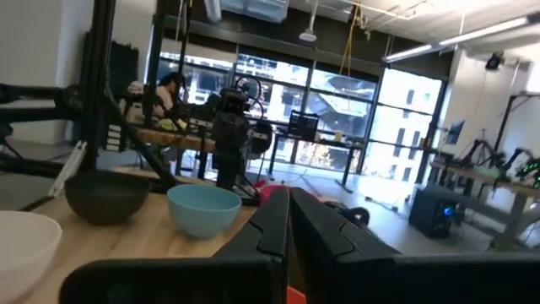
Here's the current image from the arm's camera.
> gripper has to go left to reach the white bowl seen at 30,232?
yes
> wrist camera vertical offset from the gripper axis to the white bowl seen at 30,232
0.170 meters down
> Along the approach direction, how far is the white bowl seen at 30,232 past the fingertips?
0.197 meters
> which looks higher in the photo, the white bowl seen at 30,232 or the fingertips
the fingertips
